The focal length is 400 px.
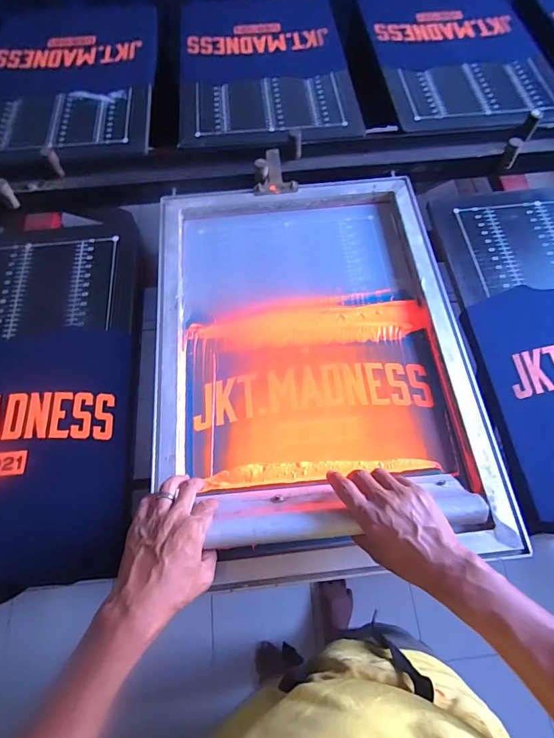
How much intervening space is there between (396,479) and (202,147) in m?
0.754

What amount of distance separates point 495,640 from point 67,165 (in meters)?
1.005

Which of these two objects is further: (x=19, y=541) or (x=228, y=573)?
(x=19, y=541)

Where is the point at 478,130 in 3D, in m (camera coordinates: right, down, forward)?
(0.417, -0.493, 0.835)

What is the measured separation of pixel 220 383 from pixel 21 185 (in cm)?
58.1

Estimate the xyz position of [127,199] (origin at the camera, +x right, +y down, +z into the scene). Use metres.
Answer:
(-0.284, -0.323, 0.781)

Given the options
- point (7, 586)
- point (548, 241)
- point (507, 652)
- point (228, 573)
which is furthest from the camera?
point (548, 241)

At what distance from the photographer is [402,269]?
70.1cm

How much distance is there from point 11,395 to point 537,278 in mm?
868

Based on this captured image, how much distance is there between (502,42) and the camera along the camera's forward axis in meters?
0.973

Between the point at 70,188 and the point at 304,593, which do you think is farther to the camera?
the point at 304,593

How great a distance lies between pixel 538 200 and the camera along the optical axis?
75.9 centimetres

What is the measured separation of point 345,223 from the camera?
0.747m

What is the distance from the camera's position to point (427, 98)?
0.898 m

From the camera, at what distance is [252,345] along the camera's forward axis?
646 mm

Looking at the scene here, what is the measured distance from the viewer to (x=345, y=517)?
0.434 meters

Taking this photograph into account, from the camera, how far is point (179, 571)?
0.388m

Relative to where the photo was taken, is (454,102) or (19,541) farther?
(454,102)

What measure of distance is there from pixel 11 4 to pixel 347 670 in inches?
77.29

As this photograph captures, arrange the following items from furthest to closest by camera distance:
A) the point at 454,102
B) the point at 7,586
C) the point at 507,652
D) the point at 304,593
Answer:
the point at 304,593 > the point at 454,102 > the point at 7,586 > the point at 507,652

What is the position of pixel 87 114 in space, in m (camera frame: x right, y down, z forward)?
(-0.412, -0.554, 0.895)

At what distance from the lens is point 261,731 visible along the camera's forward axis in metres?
0.333

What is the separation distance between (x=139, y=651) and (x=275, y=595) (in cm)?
96.4
